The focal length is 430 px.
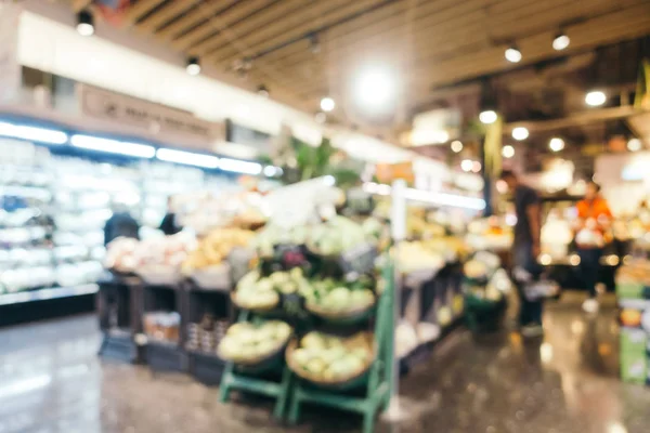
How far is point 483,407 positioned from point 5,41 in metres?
4.28

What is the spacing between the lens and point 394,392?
3.14 meters

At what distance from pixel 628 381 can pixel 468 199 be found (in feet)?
38.9

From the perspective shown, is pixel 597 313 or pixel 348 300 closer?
pixel 348 300

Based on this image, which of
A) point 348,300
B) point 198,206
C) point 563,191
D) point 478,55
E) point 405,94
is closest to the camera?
point 348,300

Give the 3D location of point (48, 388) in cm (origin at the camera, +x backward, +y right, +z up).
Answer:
(-351, -228, -142)

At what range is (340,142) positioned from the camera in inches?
400

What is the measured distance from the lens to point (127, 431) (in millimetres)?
2789

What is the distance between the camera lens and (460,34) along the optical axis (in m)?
5.45

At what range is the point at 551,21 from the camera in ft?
16.3

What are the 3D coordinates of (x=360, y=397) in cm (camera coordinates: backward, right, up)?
(-303, 25, -129)

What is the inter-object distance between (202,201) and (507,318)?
475 centimetres

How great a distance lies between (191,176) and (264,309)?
5.21m

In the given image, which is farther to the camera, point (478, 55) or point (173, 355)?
point (478, 55)

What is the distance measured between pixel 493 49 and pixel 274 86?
382 centimetres

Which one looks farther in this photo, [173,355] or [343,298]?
[173,355]

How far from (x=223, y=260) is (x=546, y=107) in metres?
8.79

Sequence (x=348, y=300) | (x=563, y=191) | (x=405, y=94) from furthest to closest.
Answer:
(x=563, y=191)
(x=405, y=94)
(x=348, y=300)

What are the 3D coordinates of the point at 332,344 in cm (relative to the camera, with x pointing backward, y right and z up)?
(-300, 5, -90)

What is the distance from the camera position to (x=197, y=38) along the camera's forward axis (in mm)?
5883

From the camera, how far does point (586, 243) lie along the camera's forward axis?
7484 millimetres

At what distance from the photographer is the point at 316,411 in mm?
3148

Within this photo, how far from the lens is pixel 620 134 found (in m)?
10.8
